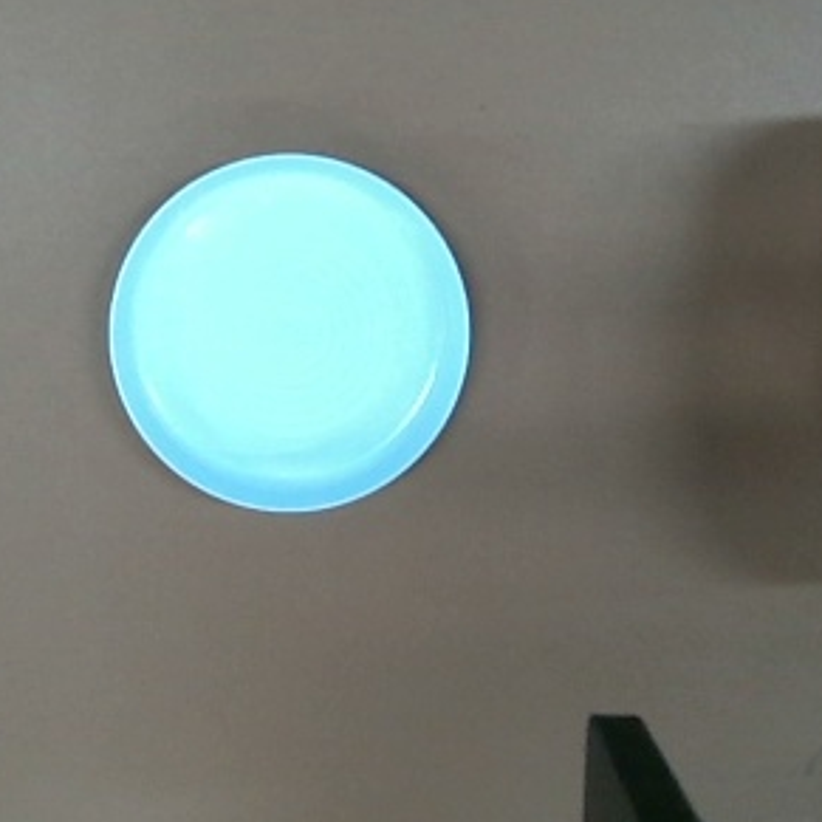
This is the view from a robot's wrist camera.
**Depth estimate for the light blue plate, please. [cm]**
57.2 centimetres.

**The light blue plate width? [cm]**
My estimate is 18.7 centimetres.

